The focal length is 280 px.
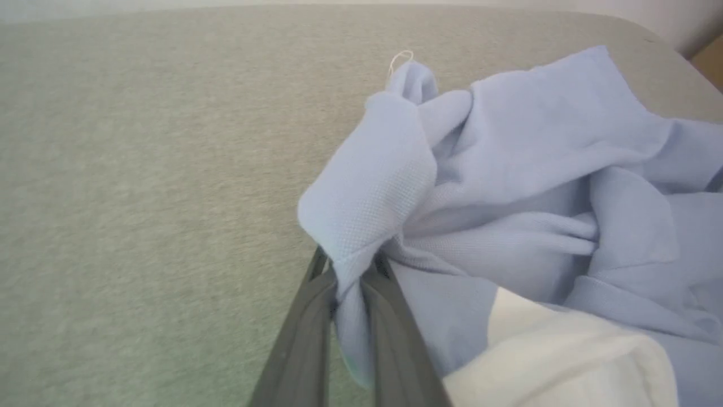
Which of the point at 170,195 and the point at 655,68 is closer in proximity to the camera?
the point at 170,195

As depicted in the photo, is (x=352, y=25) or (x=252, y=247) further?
(x=352, y=25)

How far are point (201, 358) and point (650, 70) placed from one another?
1.674ft

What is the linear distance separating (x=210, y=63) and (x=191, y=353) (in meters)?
0.20

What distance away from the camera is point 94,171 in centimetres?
15.0

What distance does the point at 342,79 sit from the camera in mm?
213

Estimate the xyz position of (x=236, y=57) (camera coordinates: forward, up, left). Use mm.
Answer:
(215, 108, 96)

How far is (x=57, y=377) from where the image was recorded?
0.11m

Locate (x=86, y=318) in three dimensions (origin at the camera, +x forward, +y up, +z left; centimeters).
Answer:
(11.7, -5.3, 12.0)

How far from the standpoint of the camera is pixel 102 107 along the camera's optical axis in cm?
17.4

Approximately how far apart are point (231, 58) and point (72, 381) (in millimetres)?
213

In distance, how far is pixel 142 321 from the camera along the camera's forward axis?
0.392 feet

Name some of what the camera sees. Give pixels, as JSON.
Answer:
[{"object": "garment", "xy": [536, 142]}]

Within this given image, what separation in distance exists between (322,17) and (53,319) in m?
0.29

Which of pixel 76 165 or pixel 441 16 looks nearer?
pixel 76 165

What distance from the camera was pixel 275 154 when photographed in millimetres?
169

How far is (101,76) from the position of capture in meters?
0.19

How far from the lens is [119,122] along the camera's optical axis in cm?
16.9
